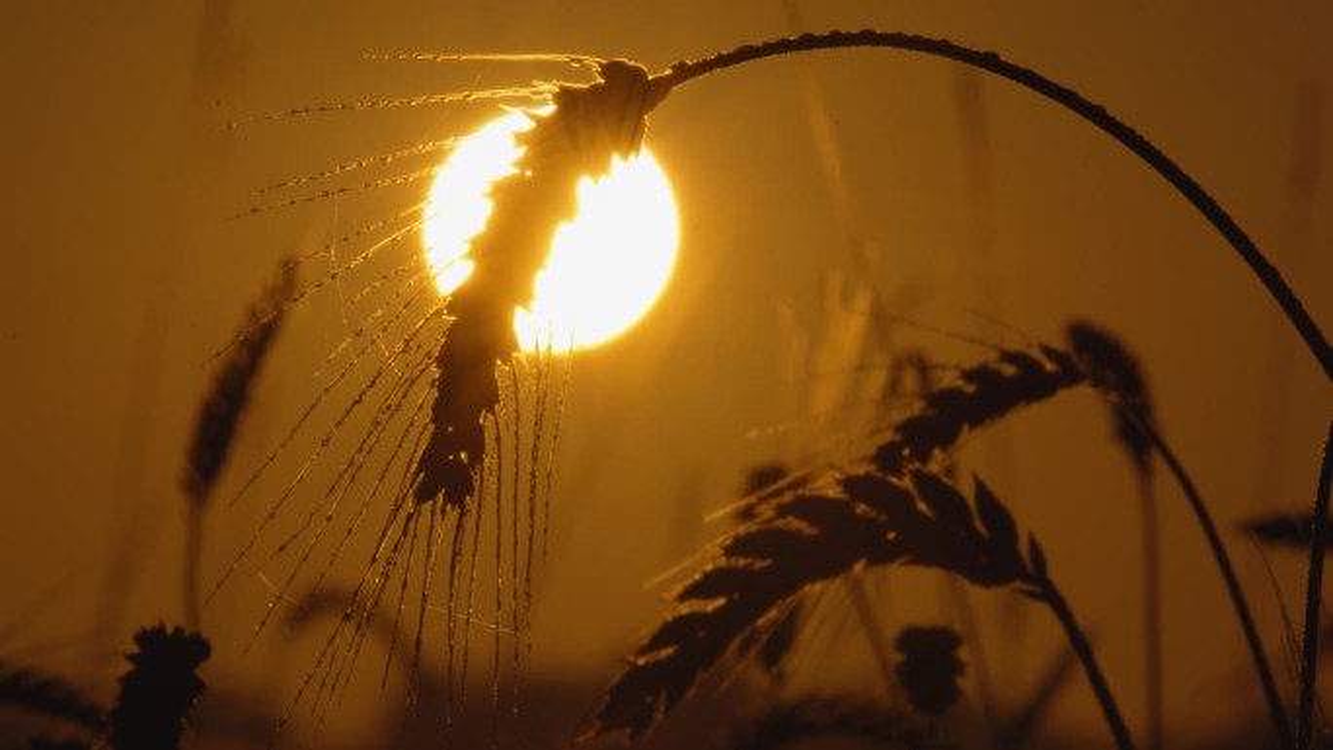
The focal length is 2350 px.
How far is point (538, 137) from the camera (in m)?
0.415
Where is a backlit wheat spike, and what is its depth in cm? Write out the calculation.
Position in the image: (521, 260)
Endpoints: (416, 497), (614, 61)
Size in pixels = sqrt((614 - 416)^2 + (497 - 61)^2) = 479 px
Actual size ≈ 8.1 cm
Distance = focal length * actual size / size in pixels = 2350 * 8.1 / 479 = 39.7 cm
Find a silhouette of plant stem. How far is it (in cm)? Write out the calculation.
Position in the image: (1222, 569)
Endpoints: (1121, 402), (1289, 745)
Size in pixels = sqrt((1289 - 1121)^2 + (745 - 402)^2) = 382 px
Actual size ≈ 8.6 cm
Distance = focal length * actual size / size in pixels = 2350 * 8.6 / 382 = 52.9 cm
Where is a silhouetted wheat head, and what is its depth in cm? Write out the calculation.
Position in the image: (809, 562)
Endpoints: (591, 729), (992, 495)
Size in pixels = sqrt((992 - 591)^2 + (729 - 495)^2) = 464 px
Actual size ≈ 9.3 cm
Distance = focal length * actual size / size in pixels = 2350 * 9.3 / 464 = 47.1 cm
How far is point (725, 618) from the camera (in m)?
0.458
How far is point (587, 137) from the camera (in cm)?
41.7
